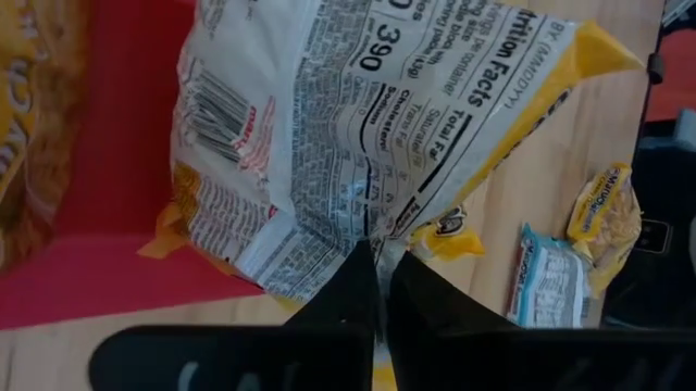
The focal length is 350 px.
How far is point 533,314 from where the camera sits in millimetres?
330

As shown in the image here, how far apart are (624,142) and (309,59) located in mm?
559

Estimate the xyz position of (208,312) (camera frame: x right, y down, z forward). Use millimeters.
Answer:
(-69, 55, 171)

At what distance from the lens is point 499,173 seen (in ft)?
1.013

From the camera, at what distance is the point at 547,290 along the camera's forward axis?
13.10 inches

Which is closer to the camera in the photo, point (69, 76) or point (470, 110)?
point (470, 110)

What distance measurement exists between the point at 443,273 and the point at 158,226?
206mm

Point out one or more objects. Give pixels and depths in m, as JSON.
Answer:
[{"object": "flat yellow-edged plastic noodle packet", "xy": [359, 129], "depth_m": 0.087}]

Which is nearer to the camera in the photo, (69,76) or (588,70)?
(588,70)

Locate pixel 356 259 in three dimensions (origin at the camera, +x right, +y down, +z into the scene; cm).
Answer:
(0.1, 1.6, 9.1)

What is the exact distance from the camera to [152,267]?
0.492 feet

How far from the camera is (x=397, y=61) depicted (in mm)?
81

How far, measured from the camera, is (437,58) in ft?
0.253

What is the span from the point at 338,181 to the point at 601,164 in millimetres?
479

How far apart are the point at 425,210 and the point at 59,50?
13.8 cm

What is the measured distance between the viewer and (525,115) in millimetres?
74

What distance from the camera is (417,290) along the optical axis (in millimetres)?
73

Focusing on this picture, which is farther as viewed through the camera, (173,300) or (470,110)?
(173,300)
